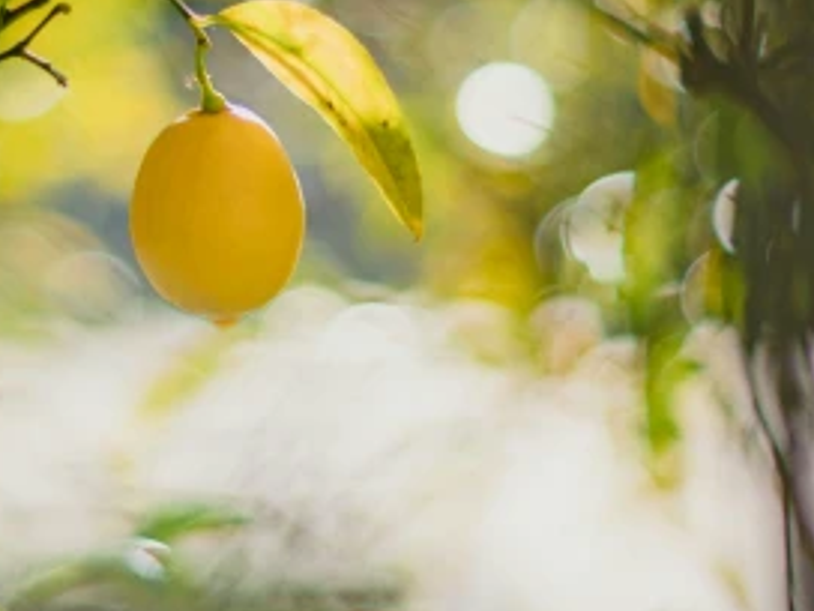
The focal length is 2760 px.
what's the real distance the yellow leaf at (336, 91) to the yellow lemon at (216, 214)
Use centimetres. Leave out the unit.
=> 7.8
How wide must the gripper open to fit around the yellow lemon at (216, 214)? Use centimetres. Leave out the unit.
=> 6.5
Give an estimate of the overall length of the yellow leaf at (336, 91). Use centimetres. Leave out the unit.
=> 10.0
